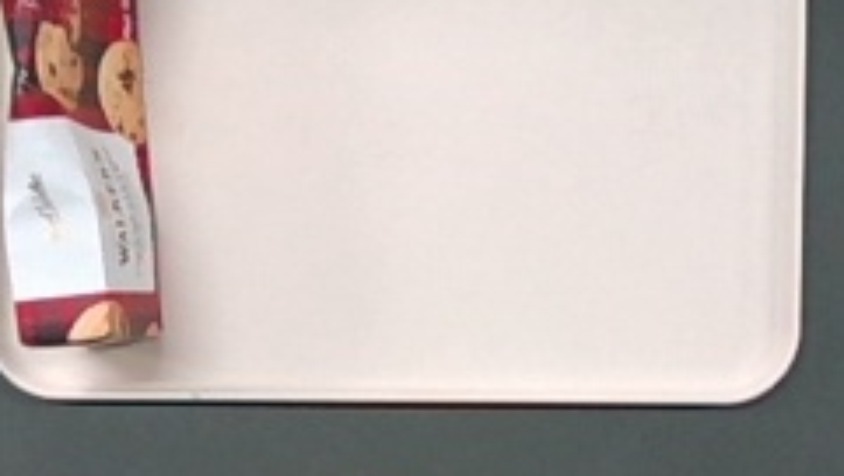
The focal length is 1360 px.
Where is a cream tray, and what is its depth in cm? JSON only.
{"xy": [471, 103], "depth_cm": 62.5}
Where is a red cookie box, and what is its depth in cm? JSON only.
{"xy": [75, 50], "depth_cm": 56.6}
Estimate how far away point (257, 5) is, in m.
0.623
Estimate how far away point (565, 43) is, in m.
0.624
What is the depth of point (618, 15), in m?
0.623
